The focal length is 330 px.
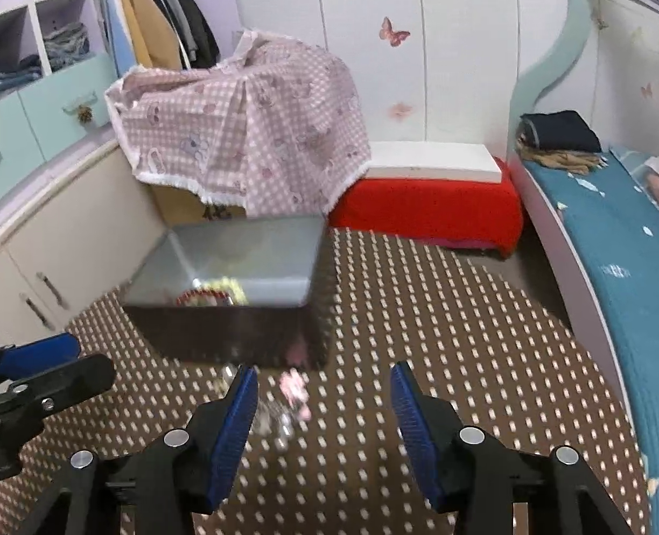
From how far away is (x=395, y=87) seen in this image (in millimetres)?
1256

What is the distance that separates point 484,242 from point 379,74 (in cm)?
82.6

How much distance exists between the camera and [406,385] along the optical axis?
10.0cm

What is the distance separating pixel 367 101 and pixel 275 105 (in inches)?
28.51

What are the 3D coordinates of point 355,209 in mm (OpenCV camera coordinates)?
(99, -224, 1273)

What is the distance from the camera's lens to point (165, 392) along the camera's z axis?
220 millimetres

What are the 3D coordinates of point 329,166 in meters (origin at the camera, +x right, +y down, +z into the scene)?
(0.002, -0.347, 1.109)

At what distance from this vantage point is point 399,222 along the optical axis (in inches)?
50.28

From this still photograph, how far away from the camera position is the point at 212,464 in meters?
0.065

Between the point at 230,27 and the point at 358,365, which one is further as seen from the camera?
the point at 230,27

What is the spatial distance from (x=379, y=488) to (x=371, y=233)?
9.39 inches

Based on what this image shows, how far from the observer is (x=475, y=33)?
1008 millimetres

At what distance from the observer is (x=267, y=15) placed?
3.615ft

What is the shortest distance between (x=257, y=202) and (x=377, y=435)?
0.646m

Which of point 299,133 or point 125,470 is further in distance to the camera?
point 299,133

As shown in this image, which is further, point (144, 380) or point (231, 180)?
point (231, 180)

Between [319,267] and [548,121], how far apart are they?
1302mm

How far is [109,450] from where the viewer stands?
0.593 ft

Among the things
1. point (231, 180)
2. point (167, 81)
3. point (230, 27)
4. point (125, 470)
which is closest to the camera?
point (125, 470)

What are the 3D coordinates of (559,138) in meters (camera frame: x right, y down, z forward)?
(0.862, -0.505, 0.963)

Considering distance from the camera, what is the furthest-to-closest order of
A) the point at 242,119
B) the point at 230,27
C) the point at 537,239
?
1. the point at 537,239
2. the point at 230,27
3. the point at 242,119

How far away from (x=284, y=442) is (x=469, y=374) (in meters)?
0.129

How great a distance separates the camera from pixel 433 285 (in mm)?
269
